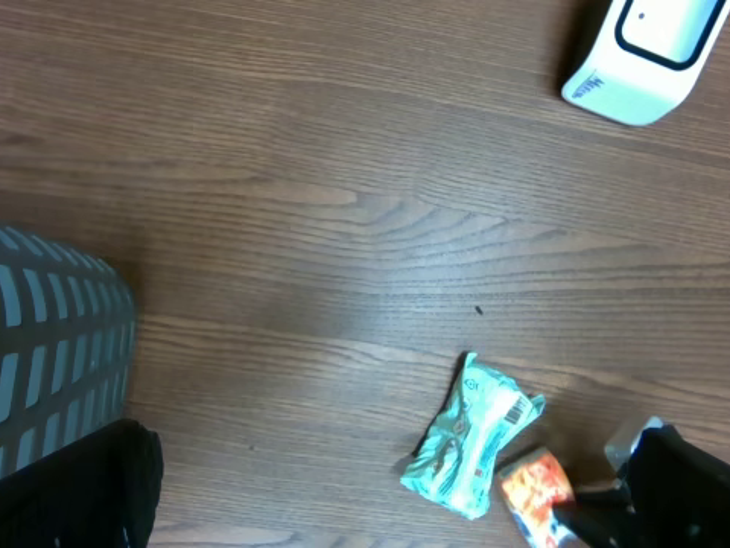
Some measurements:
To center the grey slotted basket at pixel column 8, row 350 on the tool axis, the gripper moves 14 cm left and 3 cm down.
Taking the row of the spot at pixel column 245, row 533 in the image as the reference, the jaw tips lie above it.
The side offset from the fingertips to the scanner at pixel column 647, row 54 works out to 20 cm right.
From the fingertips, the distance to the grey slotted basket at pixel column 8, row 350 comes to 17 cm.
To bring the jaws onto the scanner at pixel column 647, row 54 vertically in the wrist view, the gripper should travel 6 cm up.
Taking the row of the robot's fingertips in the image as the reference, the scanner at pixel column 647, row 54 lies above it.
